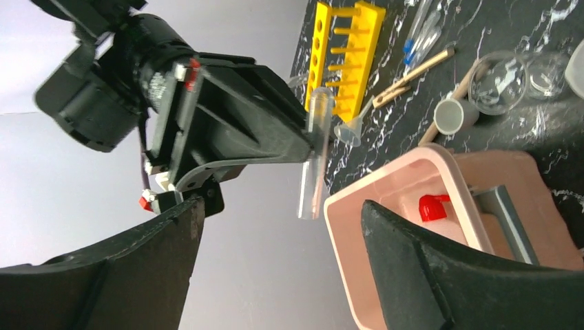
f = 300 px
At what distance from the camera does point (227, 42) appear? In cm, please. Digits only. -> 79.6
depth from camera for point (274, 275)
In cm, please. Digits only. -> 69.3
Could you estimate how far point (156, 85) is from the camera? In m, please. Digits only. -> 0.218
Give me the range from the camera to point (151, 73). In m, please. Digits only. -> 0.222
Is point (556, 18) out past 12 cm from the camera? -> yes
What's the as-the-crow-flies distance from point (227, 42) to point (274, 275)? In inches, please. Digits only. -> 24.1
